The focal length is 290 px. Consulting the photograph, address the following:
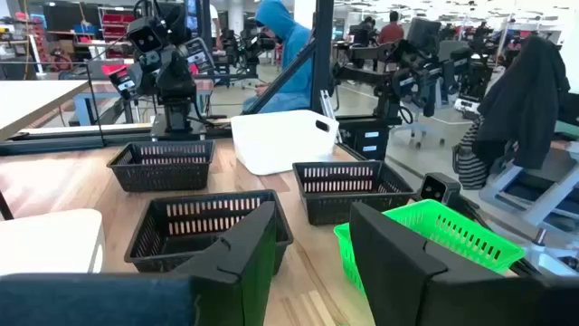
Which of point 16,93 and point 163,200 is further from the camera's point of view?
point 16,93

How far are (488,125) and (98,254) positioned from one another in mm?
1558

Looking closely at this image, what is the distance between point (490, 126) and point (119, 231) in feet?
4.957

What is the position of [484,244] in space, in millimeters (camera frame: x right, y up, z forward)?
(210, -85, 315)

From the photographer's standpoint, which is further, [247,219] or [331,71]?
[331,71]

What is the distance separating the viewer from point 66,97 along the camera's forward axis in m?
0.502

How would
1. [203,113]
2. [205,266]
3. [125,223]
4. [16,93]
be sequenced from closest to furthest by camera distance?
[205,266], [125,223], [16,93], [203,113]

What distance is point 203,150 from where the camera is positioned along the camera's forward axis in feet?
1.890

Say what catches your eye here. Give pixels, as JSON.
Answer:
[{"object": "green basket", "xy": [434, 236]}]

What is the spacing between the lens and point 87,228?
0.260 metres

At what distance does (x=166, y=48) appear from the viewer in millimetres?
547

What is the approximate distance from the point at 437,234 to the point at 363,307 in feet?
0.461

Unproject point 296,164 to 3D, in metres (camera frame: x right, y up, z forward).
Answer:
(0.008, 0.002, 0.491)

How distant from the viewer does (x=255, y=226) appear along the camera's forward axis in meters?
0.082

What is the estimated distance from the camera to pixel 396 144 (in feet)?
9.545

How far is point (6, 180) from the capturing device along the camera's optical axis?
518 millimetres

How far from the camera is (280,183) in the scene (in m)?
0.534

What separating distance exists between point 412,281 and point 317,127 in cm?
63.8
